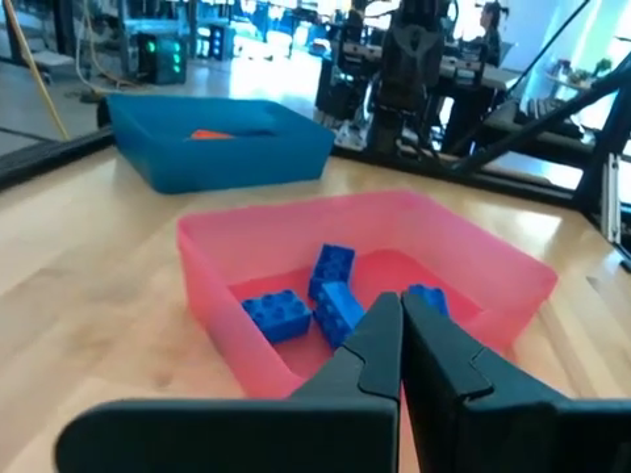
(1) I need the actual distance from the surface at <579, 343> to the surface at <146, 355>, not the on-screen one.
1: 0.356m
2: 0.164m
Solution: 1
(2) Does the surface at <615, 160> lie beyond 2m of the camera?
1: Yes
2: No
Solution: 2
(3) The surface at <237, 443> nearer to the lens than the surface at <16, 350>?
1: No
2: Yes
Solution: 2
